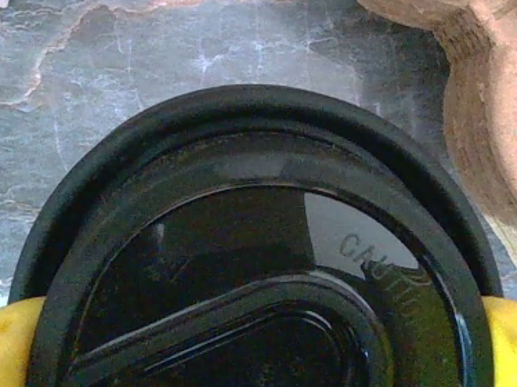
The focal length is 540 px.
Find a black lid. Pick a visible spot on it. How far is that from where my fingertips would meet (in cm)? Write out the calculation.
Where the fingertips would meet: at (270, 327), depth ~ 9.3 cm
Black lid: at (257, 297), depth ~ 7.4 cm
Ahead = object depth - fingertip depth = 7.4 - 9.3 = -1.9 cm
Right of the fingertips ~ -0.2 cm
Down from the fingertips ~ -1.1 cm
Total distance = sqrt(ahead**2 + right**2 + down**2) = sqrt((-1.9)**2 + (-0.2)**2 + (-1.1)**2) = 2.2 cm
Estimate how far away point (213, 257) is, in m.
0.075
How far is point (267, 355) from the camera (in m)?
0.077
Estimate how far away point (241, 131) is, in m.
0.086
